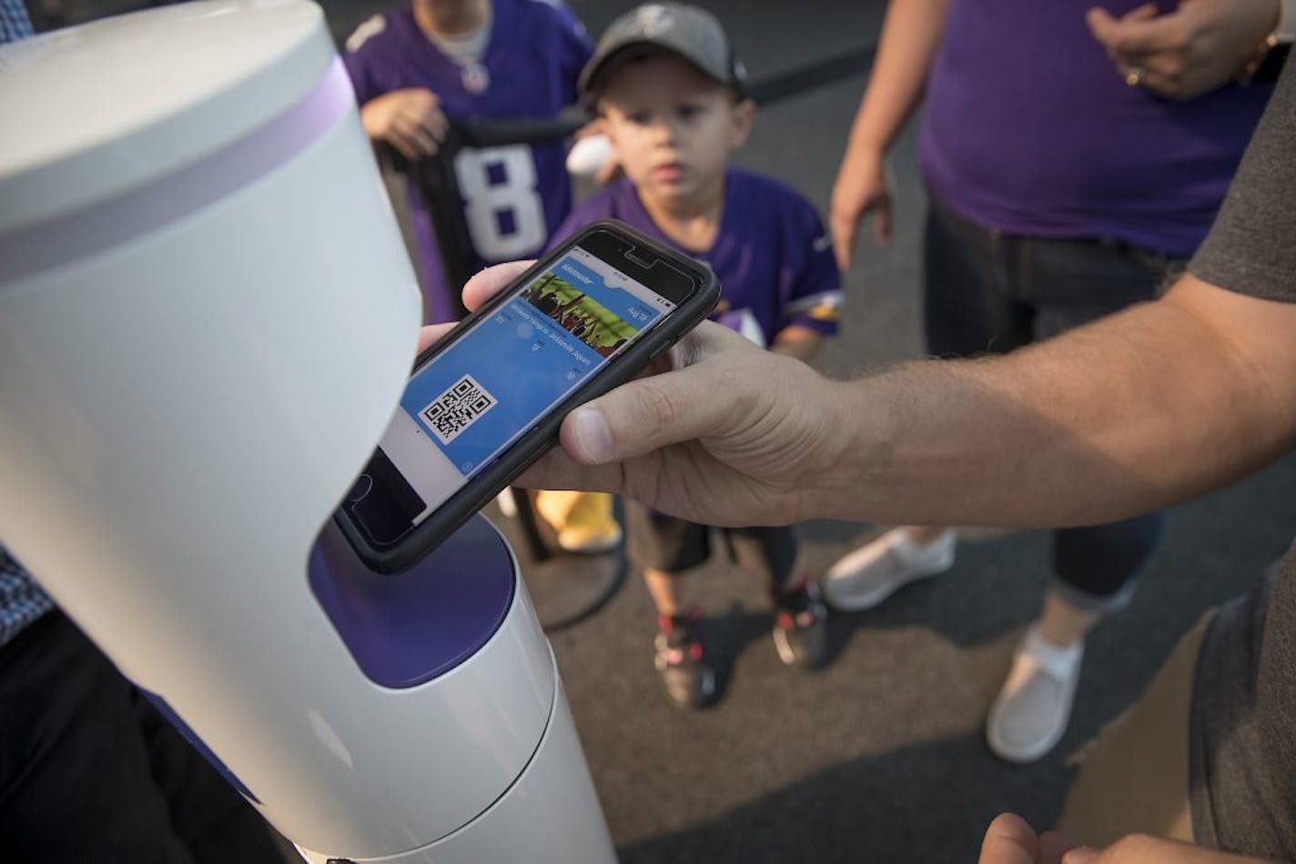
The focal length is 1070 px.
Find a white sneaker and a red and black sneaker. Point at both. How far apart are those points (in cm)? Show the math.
White sneaker: pixel (885, 568), depth ≈ 178.7 cm
Red and black sneaker: pixel (684, 661), depth ≈ 166.1 cm
Offset across the image ≈ 36.3 cm
Depth offset = 178.7 - 166.1 = 12.6 cm
Total distance = sqrt(offset across the image^2 + depth offset^2) = sqrt(36.3^2 + 12.6^2) = 38.4 cm
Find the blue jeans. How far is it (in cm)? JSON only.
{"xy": [1036, 310], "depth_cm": 143.2}
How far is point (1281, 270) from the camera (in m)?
0.879
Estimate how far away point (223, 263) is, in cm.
61.0
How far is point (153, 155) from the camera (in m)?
0.580
